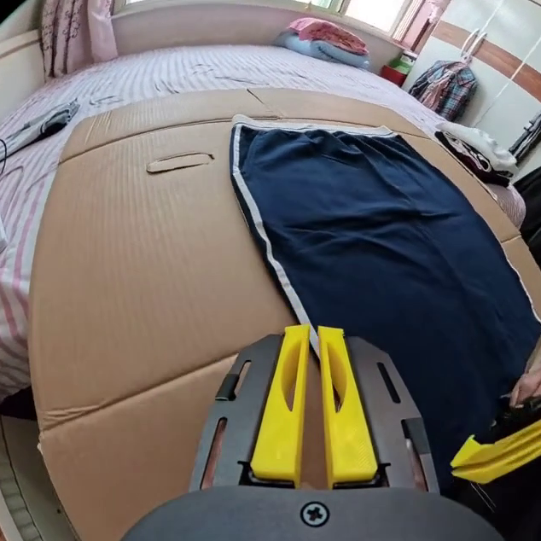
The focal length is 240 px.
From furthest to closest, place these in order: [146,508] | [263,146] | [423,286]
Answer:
[263,146]
[423,286]
[146,508]

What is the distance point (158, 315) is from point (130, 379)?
0.299 feet

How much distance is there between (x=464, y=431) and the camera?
0.816 ft

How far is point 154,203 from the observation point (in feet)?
1.404

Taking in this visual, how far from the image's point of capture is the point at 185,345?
0.288 meters

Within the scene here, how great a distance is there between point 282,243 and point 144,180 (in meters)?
0.328

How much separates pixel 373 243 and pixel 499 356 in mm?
380

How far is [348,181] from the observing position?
21.28 inches

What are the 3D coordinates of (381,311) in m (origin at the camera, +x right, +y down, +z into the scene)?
(0.174, 0.060, 0.349)

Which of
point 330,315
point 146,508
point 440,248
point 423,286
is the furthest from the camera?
point 440,248

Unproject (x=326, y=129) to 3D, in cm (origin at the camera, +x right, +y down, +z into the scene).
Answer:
(15.2, -44.3, 68.1)

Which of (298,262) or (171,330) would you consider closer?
(171,330)

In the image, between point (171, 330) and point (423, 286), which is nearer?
point (171, 330)

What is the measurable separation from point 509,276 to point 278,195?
2.338ft

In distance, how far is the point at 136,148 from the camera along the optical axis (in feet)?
1.770

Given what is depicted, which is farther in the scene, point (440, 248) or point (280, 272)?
point (440, 248)

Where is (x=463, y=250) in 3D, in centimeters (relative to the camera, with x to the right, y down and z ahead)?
(48.8, -8.0, 49.8)

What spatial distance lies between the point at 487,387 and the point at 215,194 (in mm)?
648

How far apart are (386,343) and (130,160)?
0.659 meters

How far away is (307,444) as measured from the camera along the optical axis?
0.231 meters

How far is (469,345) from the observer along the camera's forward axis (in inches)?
13.50

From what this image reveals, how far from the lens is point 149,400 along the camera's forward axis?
0.242 metres

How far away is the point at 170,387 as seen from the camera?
0.834 feet
